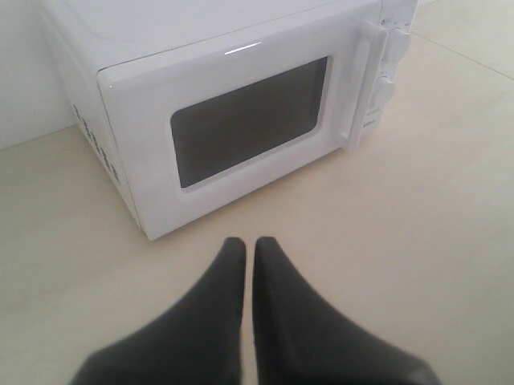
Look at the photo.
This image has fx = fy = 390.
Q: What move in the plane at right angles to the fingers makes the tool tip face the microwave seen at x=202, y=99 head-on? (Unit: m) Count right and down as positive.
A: (-0.055, -0.002)
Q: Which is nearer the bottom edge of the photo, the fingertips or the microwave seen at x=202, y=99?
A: the fingertips
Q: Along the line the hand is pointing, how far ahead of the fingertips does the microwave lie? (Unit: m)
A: 0.302
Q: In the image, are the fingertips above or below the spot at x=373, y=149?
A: below
